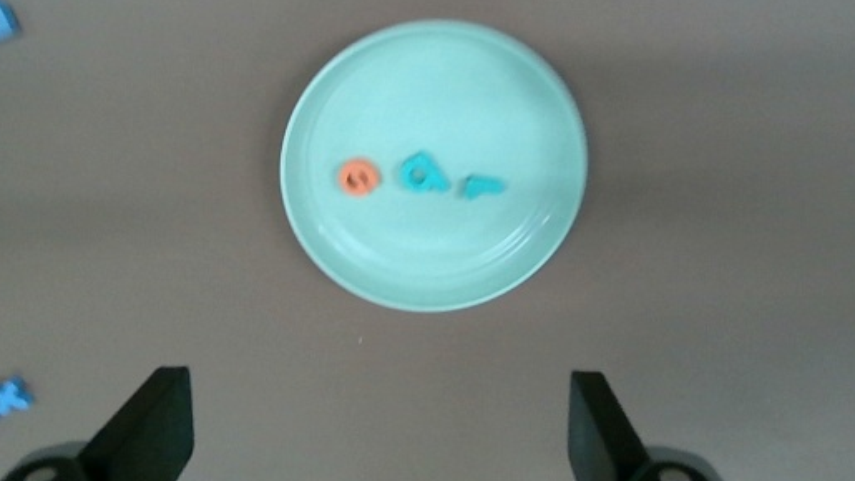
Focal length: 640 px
From this photo, how wide is the round pale mint-green plate (cm)? Number only.
19.9
depth from camera for the round pale mint-green plate
I need it in cm. Number only.
42.3
